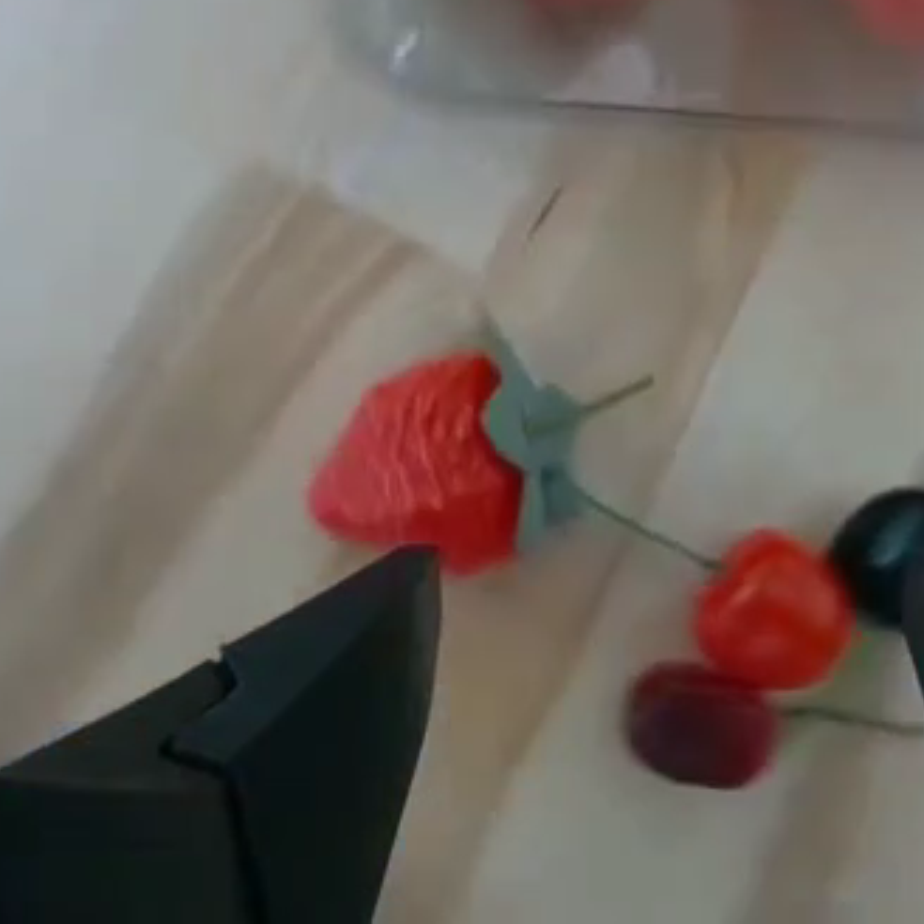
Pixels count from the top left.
- Where should a robot be, left or right of the red tomato near 776,615, to pull it away from the side edge of the picture it's nearest?
- left
- Which half of the picture (left or right) would you mask so that the dark berry near 908,531 stays visible?
- left
- Which way should the camera pan to push the dark berry near 908,531 out of the frame as quickly as possible: right or left?
- left
